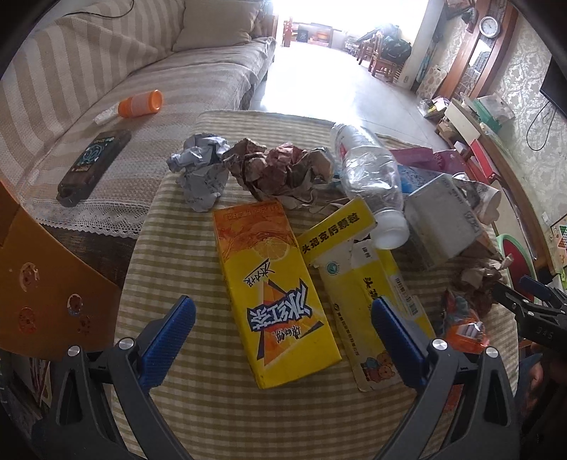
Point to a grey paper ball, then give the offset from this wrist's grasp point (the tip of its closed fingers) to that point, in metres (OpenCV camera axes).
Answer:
(202,170), offset (-0.073, -0.096, 0.050)

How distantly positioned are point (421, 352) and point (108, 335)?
0.953 ft

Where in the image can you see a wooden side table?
(43, 276)

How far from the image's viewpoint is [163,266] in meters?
0.17

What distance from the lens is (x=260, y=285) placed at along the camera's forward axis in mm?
138

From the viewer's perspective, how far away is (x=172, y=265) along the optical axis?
6.75 inches

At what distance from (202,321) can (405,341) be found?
141 millimetres

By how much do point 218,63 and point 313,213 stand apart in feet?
2.66

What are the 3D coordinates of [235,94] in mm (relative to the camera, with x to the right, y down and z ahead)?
(-142, -420, 523)

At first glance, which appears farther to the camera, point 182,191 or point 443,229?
point 182,191

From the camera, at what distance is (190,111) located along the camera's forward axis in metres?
0.39

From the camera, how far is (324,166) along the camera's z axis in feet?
0.53

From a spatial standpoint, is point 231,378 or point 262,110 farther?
point 262,110

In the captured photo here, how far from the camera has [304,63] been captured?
1.85m

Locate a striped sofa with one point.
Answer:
(117, 71)

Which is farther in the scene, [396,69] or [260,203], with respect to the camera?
[396,69]

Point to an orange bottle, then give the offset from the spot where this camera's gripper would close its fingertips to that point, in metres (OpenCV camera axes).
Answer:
(142,103), offset (-0.322, -0.343, 0.214)

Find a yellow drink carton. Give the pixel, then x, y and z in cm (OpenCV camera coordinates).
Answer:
[273, 290], at (-0.7, 3.3, 13.7)

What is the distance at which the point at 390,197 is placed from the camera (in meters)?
0.16

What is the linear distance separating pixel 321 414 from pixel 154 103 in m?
0.60

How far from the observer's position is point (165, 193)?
207 millimetres

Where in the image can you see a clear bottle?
(369, 177)

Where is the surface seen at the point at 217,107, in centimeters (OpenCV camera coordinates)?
(-16.0, -31.5, 43.8)
